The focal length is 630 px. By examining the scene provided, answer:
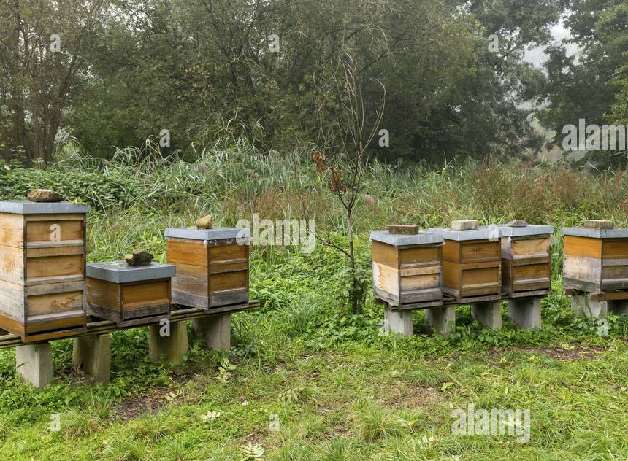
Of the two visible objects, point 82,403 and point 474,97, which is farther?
point 474,97

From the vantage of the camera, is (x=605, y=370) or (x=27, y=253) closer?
(x=27, y=253)

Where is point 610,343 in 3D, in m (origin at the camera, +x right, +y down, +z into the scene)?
(2.87, 1.11, 6.24)

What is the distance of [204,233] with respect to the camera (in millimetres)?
5420

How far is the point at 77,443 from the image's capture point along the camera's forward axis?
12.8ft

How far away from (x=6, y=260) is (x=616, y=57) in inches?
1052

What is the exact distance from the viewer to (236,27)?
16.0 meters

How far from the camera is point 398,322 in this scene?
6.20m

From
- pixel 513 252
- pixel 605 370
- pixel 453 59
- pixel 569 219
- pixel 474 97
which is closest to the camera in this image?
pixel 605 370

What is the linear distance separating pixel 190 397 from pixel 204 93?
11.8 m

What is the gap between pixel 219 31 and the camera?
15.9 meters

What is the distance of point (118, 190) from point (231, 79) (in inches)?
259

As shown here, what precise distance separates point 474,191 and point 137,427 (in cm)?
783

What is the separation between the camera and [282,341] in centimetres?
618

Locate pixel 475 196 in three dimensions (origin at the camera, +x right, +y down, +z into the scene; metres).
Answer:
(2.62, -0.54, 10.48)

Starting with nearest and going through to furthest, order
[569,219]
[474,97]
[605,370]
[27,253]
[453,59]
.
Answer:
1. [27,253]
2. [605,370]
3. [569,219]
4. [453,59]
5. [474,97]

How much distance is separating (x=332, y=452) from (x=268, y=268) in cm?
466

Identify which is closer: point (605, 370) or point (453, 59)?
point (605, 370)

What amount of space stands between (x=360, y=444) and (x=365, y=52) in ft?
49.4

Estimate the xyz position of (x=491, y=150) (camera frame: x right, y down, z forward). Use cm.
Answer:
(726, -324, 2655)

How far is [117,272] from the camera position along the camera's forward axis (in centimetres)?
486

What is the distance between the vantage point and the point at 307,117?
15.6m

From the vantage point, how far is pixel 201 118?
15.4 metres
